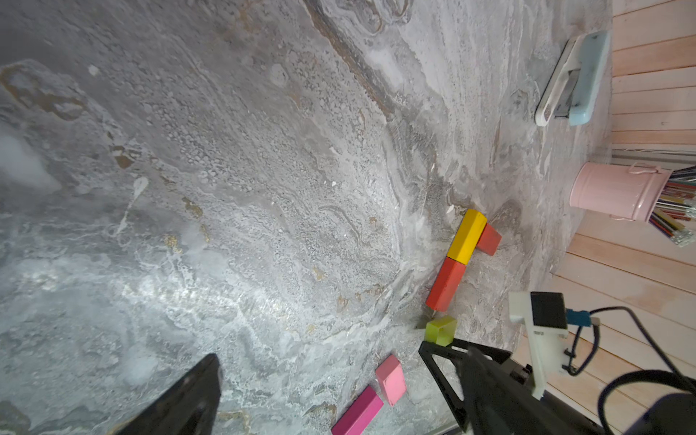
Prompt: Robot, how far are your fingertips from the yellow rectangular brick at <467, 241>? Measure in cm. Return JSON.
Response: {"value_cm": 24.1}

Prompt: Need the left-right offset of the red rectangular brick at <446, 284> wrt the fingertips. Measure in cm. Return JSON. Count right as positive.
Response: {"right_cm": 12.2}

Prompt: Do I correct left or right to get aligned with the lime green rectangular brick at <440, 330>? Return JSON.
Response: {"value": "right"}

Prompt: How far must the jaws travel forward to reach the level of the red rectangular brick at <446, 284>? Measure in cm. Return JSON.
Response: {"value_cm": 16.2}

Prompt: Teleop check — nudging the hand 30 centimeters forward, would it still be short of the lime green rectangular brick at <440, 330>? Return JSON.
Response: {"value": false}

